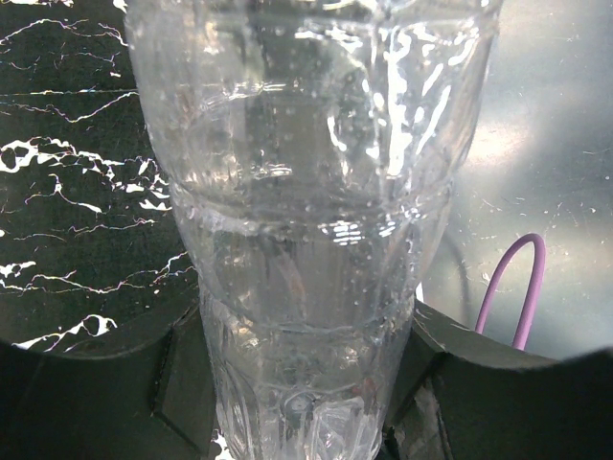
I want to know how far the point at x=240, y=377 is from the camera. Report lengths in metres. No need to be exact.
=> 0.09 m.
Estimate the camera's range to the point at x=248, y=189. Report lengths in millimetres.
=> 71 mm.
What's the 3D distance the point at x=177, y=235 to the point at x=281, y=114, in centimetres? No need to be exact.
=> 29 cm.
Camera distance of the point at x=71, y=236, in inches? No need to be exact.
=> 12 in.
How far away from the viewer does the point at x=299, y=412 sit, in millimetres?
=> 93 mm.
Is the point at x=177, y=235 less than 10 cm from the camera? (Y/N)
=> N.
